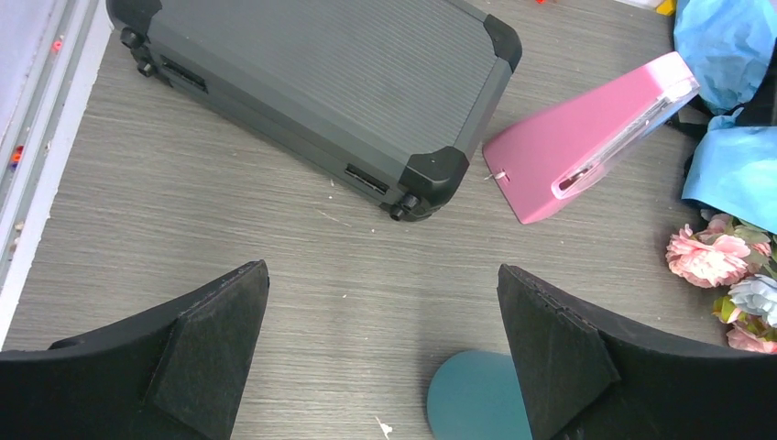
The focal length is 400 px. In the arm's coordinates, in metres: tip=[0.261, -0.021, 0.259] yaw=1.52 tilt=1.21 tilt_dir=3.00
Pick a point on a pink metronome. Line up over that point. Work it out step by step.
Pink metronome: pixel (554, 153)
Going straight down, the gripper lands at: (324, 320)
Error right in the image ≈ 0.205 m
Error up in the image ≈ 0.153 m
Image right, in the arm's axes = (cos(yaw), sin(yaw)) = (cos(1.52), sin(1.52)) = (0.051, 0.999)
Image up, in the arm's axes = (-sin(yaw), cos(yaw)) = (-0.999, 0.051)
Move = error right × image right + error up × image up = 0.205 × (0.051, 0.999) + 0.153 × (-0.999, 0.051) = (-0.142, 0.213) m
Target = tip + move = (0.261, -0.021) + (-0.142, 0.213) = (0.119, 0.192) m
Distance to move = √((-0.142)² + 0.213²) = 0.256 m
Lined up before the move (within 0.02 m)? 0.256 ≥ 0.02, so no
